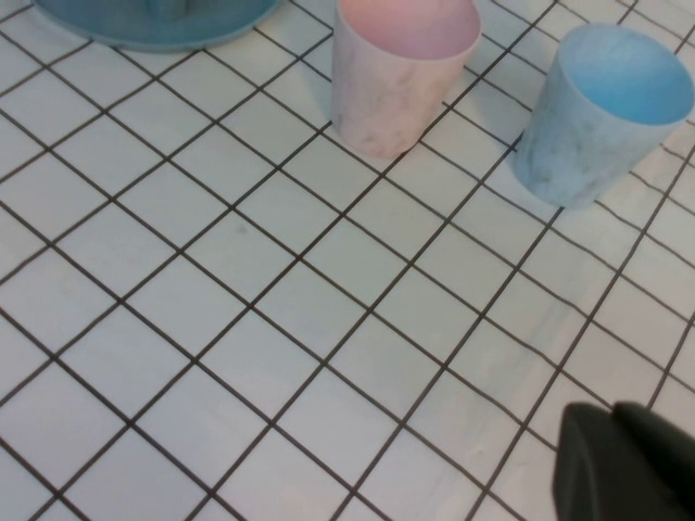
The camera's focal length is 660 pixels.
Question: Is the spot at pixel (390, 395) further back in the scene than the spot at pixel (130, 42)? Reply YES or NO.
Answer: NO

Question: Farther one, the spot at pixel (270, 274) or the spot at pixel (666, 256)?
Answer: the spot at pixel (666, 256)

Question: At what distance from the camera does the spot at pixel (691, 457) appear?
Answer: ~9.4 centimeters

Question: Give the depth of the spot at pixel (333, 169) relative to the camera.
Answer: ~39.2 centimeters

Question: How far is the spot at pixel (691, 457) away from the spot at pixel (390, 395)?
Answer: ~23.6 centimeters

Question: Give me the depth of the spot at pixel (267, 290).
Answer: ~34.3 centimeters

Question: Could you tell me how far apart the spot at pixel (666, 256) and the spot at pixel (270, 274) really are?
Answer: ~24.2 centimeters

